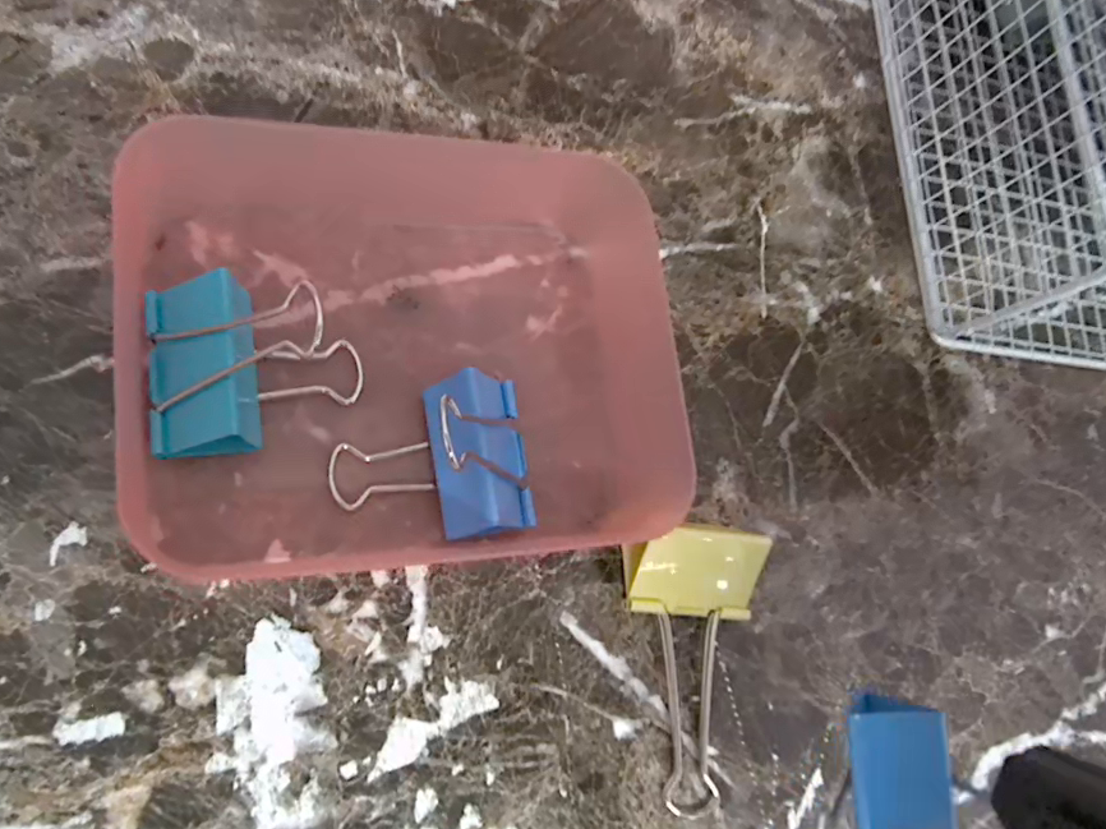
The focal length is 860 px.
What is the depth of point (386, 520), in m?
0.291
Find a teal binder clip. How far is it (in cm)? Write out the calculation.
Pixel: (201, 321)
Opposite edges: (247, 294), (259, 448)
Apparent span = √((259 − 247)² + (448 − 294)²) = 154 px
Actual span ≈ 4.8 cm
Distance = focal length × actual span / apparent span = 860 × 4.8 / 154 = 26.8 cm
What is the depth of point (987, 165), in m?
0.451
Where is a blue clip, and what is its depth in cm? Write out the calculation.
Pixel: (890, 731)
Opposite edges: (853, 804), (951, 795)
Apparent span = √((951 − 853)² + (804 − 795)²) = 98 px
Actual span ≈ 2.6 cm
Distance = focal length × actual span / apparent span = 860 × 2.6 / 98 = 22.8 cm
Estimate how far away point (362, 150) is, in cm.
29.4
